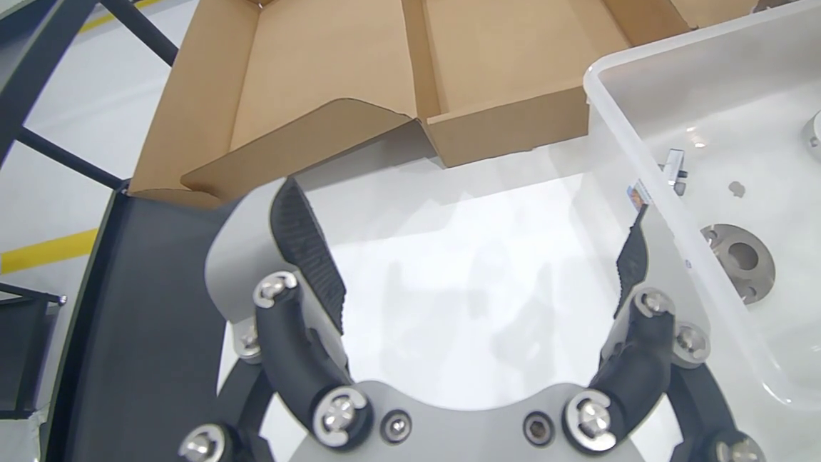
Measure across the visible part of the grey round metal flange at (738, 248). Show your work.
Physical size ≈ 5.0 cm
Endpoints: (724, 224), (766, 294)
Apparent size = sqrt((766 - 724)^2 + (294 - 224)^2) = 82 px
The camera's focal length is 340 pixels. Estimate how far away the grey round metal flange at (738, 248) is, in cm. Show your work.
Depth = focal length * physical size / apparent size = 340 * 5.0 / 82 = 20.7 cm
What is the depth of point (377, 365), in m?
0.24
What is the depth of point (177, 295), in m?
0.46
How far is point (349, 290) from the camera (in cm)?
26.5
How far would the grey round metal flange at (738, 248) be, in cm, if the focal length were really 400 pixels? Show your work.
Depth = focal length * physical size / apparent size = 400 * 5.0 / 82 = 24.4 cm
